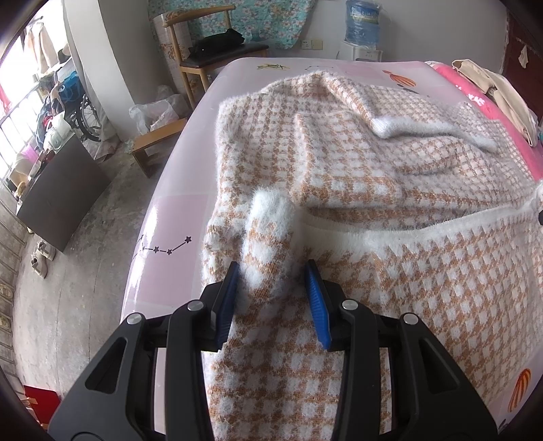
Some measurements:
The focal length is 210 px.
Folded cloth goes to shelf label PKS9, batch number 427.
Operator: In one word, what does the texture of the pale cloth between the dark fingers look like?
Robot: Fluffy
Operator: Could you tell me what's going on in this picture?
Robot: Two dark gripper fingers are at a pale cloth spread over a bed-like surface, with another cloth lying behind it in a room with a grey floor.
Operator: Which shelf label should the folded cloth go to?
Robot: PKS9
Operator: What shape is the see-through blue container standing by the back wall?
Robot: Roughly cylindrical
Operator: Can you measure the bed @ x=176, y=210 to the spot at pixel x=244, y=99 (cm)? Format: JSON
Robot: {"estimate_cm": 14.3}
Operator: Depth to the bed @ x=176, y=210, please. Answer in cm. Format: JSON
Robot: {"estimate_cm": 17.1}
